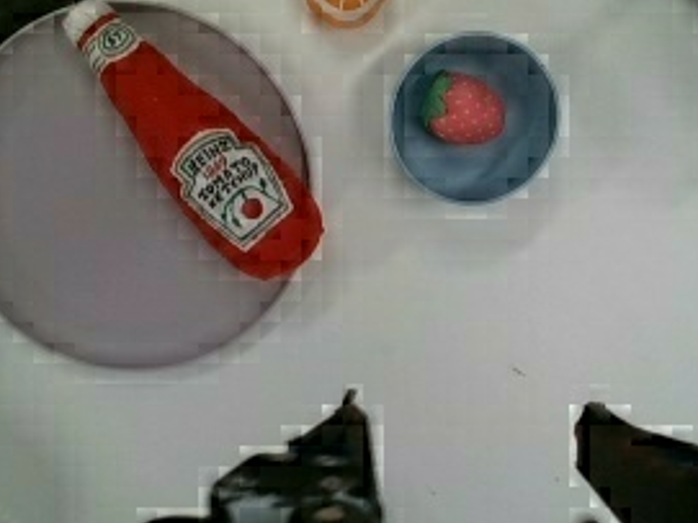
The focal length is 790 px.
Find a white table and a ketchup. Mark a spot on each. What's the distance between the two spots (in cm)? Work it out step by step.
White table: pixel (539, 302), depth ≈ 56.1 cm
Ketchup: pixel (204, 158), depth ≈ 49.1 cm
Difference in the image plane ≈ 24.3 cm
Depth difference = 56.1 − 49.1 = 7.0 cm
Straight-line distance = √(difference in the image plane² + depth difference²) = √(24.3² + 7.0²) = 25.3 cm
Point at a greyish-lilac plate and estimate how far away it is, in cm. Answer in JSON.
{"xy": [63, 235], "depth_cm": 53.9}
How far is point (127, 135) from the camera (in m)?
0.538
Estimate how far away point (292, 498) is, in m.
0.116
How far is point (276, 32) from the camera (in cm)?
54.8
